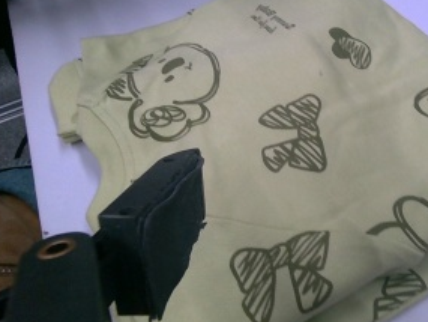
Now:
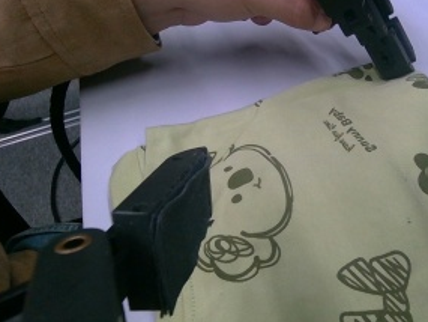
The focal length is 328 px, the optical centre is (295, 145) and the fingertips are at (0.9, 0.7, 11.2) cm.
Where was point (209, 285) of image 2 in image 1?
[146, 148]
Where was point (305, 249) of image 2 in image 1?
[231, 107]
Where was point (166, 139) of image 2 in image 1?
[102, 46]
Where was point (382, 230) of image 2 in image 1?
[297, 82]
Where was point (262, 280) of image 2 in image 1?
[193, 135]
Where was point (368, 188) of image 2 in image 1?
[288, 58]
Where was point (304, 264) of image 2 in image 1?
[230, 118]
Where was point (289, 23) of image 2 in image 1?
out of view
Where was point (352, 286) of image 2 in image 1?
[271, 126]
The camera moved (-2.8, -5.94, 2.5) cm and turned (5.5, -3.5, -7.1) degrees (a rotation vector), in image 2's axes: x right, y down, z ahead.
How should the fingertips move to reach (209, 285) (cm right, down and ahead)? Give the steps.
Same point in image 1: (146, 148)
Lens distortion: small
With the camera's turn undone = (146, 148) rotated by (-5.5, 3.5, 7.1) degrees = (168, 162)
Shift in y = 162 - 285 = -123 px
Pixels from centre = 162 - 145 = 17 px
Depth = (focal length * move down - pixels from centre * move ahead) / shift = (328 * (-5.94) - 17 * 2.5) / (-123) = (-1948.32 - 42.5) / (-123) = -1990.82 / (-123) = 16.2 cm
Right of the camera = (x - centre x) * depth / focal length = (209 - 295) * 16.2 / 328 = -4.2 cm
Down from the camera = (y - centre y) * depth / focal length = (285 - 145) * 16.2 / 328 = 6.9 cm
From the fingertips = (right, down, depth) - fingertips = (-4.2, 6.9, 16.2) - (0.9, 0.7, 11.2) = (-5.1, 6.2, 5.0) cm
Is that point where the fingertips would close? no
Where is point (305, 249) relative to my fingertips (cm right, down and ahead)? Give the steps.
Same point in image 1: (231, 107)
Lens distortion: small
With the camera's turn undone = (231, 107) rotated by (-5.5, 3.5, 7.1) degrees = (255, 133)
Shift in y = 133 - 249 = -116 px
Pixels from centre = 133 - 145 = -12 px
Depth = (focal length * move down - pixels from centre * move ahead) / shift = (328 * (-5.94) - (-12) * 2.5) / (-116) = (-1948.32 - (-30)) / (-116) = -1918.32 / (-116) = 16.5 cm
Right of the camera = (x - centre x) * depth / focal length = (305 - 295) * 16.5 / 328 = 0.5 cm
Down from the camera = (y - centre y) * depth / focal length = (249 - 145) * 16.5 / 328 = 5.2 cm
From the fingertips = (right, down, depth) - fingertips = (0.5, 5.2, 16.5) - (0.9, 0.7, 11.2) = (-0.4, 4.5, 5.3) cm
Is that point where the fingertips would close? no
